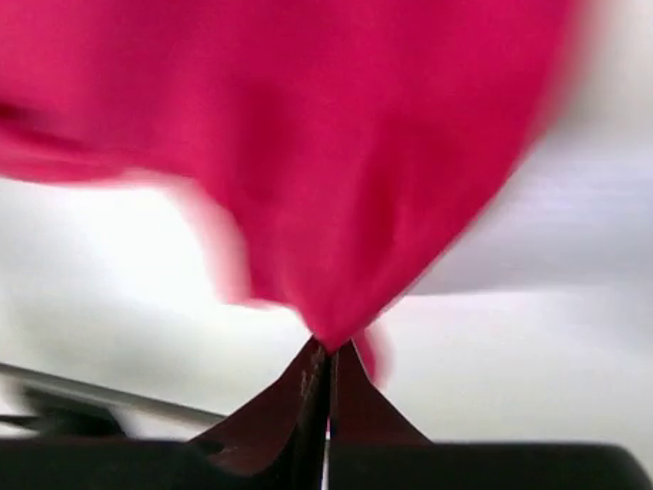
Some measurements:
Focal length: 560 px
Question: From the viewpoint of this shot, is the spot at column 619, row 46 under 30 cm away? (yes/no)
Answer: yes

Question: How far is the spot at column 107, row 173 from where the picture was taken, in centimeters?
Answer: Looking through the camera, the spot at column 107, row 173 is about 27.2 cm away.

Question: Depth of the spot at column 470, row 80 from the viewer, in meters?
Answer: In camera coordinates, the spot at column 470, row 80 has a depth of 0.156 m.

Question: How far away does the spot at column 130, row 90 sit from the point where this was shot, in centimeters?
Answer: The z-distance from the camera to the spot at column 130, row 90 is 22.2 cm.

